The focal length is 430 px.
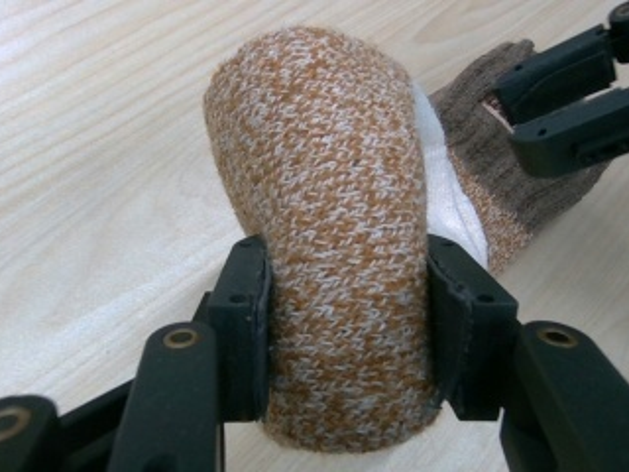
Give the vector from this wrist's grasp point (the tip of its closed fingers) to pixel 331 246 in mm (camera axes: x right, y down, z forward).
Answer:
(-5, -5, -30)

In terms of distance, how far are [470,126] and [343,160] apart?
0.559 feet

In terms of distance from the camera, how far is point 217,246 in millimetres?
190

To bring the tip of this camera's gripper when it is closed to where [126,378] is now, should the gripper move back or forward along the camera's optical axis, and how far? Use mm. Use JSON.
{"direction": "forward", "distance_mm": 51}

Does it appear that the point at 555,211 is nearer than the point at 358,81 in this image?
No

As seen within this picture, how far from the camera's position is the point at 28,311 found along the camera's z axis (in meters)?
0.165

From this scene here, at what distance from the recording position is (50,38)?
20.4 centimetres

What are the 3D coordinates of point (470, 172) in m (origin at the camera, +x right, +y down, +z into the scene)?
(0.082, -0.034, 0.226)

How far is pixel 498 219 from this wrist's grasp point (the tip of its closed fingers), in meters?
0.141

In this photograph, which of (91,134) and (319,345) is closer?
(319,345)

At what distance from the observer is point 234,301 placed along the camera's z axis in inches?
3.02

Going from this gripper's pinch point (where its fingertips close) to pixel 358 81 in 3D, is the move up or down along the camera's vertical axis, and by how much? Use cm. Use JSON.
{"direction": "up", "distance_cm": 4.2}

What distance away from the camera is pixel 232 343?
0.243ft

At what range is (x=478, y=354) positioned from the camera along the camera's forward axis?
0.245 feet

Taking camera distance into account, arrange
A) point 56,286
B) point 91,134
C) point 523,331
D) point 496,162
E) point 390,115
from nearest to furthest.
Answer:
point 523,331, point 390,115, point 56,286, point 91,134, point 496,162

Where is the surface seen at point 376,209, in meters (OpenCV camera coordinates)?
(0.012, -0.005, 0.086)

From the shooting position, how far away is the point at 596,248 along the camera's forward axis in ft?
0.779

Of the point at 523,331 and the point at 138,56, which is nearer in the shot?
the point at 523,331

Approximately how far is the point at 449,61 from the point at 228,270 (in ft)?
0.744

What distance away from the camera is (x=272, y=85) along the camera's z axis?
0.096 metres

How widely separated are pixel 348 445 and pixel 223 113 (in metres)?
0.087

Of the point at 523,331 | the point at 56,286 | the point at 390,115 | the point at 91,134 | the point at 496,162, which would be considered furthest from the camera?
the point at 496,162

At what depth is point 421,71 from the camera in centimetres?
25.0

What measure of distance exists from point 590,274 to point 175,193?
21.9 centimetres

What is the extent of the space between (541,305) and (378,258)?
0.173 m

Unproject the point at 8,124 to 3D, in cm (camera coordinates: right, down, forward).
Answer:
(-13.6, -4.9, 18.7)

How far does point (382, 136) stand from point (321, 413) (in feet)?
0.191
